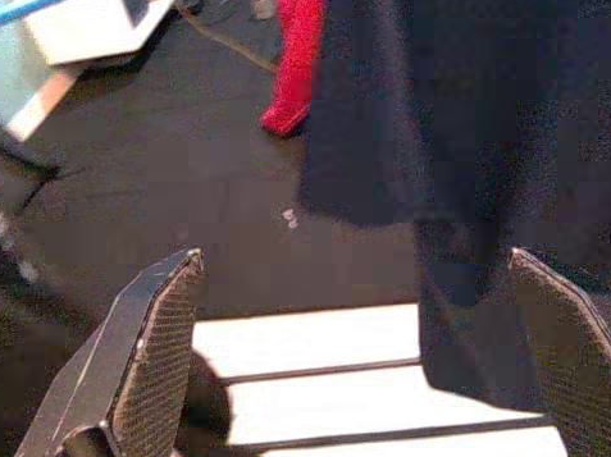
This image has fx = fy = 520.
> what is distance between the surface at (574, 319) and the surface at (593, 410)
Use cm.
1.4 cm
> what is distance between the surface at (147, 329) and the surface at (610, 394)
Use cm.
7.1 cm
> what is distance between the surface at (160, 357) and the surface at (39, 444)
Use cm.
2.1 cm
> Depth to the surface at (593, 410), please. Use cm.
8.1 cm
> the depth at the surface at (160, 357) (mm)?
86 mm
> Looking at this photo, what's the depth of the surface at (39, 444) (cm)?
7.1 cm
